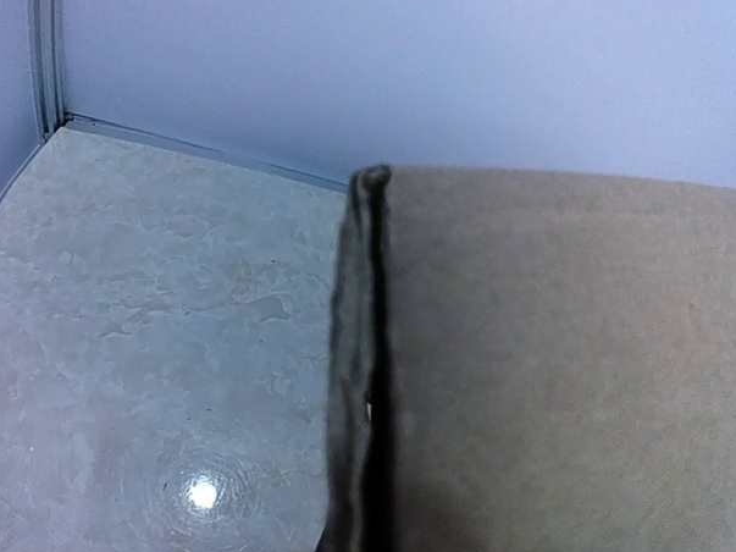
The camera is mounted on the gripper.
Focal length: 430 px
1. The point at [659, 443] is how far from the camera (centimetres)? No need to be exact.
19 centimetres
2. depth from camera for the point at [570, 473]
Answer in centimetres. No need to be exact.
18 centimetres
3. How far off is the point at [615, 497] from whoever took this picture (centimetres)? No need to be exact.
18 centimetres
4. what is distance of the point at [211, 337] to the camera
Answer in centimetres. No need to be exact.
37 centimetres
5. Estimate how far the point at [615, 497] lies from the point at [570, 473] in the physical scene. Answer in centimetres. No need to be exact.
3 centimetres
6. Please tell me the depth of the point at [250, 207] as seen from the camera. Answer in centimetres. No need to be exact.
47 centimetres
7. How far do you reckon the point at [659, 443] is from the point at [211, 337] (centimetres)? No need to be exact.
35 centimetres
